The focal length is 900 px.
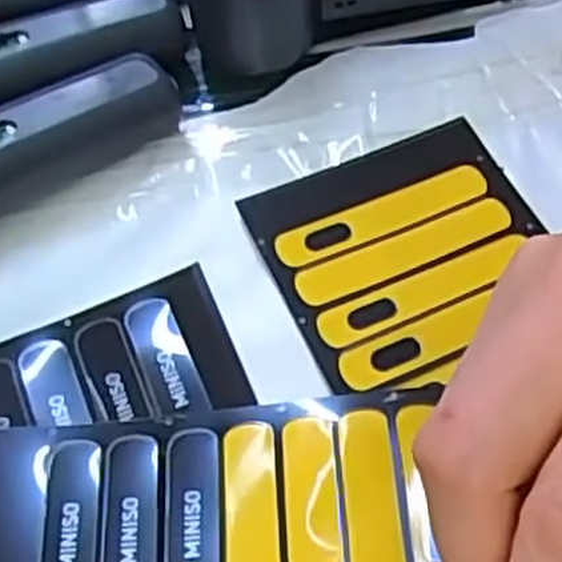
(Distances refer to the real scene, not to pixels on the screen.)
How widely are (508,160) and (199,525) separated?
191mm

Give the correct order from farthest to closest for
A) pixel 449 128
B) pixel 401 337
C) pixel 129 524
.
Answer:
pixel 449 128, pixel 401 337, pixel 129 524

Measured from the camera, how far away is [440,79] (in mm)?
400

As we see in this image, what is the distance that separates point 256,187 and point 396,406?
0.120 m

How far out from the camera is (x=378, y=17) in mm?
413

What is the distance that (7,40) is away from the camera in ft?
1.258

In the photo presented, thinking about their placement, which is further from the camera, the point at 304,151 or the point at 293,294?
the point at 304,151

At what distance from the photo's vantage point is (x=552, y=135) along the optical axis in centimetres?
37.2

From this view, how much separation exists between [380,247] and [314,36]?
0.121m

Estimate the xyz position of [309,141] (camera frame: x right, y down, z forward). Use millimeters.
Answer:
(13, -61, 389)

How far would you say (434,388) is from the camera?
314 millimetres

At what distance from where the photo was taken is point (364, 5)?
15.78 inches

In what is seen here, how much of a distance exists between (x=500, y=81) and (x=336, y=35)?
80 millimetres

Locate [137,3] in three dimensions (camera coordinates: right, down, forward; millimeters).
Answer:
(-62, -123, 399)

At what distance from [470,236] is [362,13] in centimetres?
12.3

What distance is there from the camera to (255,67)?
1.442 feet

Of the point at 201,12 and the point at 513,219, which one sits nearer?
the point at 513,219

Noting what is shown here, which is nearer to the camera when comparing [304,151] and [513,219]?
[513,219]

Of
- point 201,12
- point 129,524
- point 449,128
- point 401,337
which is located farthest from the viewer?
point 201,12

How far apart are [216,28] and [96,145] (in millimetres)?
98

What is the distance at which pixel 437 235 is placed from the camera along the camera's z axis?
35.3cm

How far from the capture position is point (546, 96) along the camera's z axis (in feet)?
1.263

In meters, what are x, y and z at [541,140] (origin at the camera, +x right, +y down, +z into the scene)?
(0.111, -0.060, 0.371)
